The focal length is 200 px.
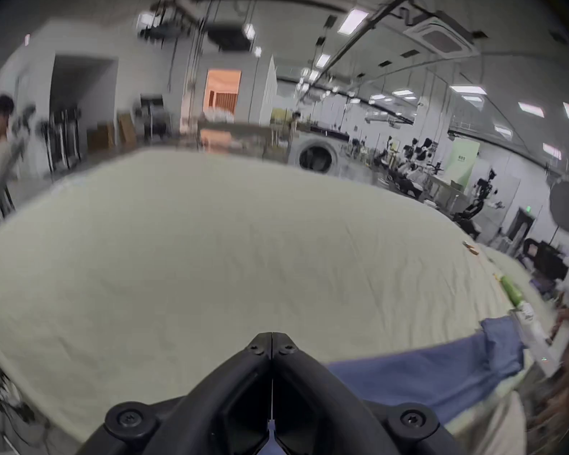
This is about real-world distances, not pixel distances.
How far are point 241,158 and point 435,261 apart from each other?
97.9cm

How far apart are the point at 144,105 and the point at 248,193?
5.768 m

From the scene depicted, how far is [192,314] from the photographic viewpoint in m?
0.222

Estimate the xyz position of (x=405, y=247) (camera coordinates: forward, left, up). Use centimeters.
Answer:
(54.9, -36.7, -5.3)

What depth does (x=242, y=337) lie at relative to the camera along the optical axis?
0.712 ft

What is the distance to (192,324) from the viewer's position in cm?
21.0

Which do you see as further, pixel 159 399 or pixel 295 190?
pixel 295 190

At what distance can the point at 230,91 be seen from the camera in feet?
18.759

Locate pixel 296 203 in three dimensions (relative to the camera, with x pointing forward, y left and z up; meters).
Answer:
(0.629, -0.039, 0.074)

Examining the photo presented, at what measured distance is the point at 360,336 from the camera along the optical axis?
0.848ft

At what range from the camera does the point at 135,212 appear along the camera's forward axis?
1.268 feet

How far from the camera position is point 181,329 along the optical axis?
0.654 ft

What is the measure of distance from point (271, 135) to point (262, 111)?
506.3cm

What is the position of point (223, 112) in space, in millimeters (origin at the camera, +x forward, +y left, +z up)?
(1932, 638, 1255)

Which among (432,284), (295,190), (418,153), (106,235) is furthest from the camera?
(418,153)

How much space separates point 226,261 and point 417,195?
17.852 feet

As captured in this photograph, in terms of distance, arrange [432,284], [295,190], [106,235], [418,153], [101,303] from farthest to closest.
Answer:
1. [418,153]
2. [295,190]
3. [432,284]
4. [106,235]
5. [101,303]

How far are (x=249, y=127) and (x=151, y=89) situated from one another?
5197 mm

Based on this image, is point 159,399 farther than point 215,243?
No

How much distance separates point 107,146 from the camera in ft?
11.205

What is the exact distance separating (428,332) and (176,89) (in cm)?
723.8

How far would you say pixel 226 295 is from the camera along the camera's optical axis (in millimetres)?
266

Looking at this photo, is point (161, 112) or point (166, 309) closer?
point (166, 309)
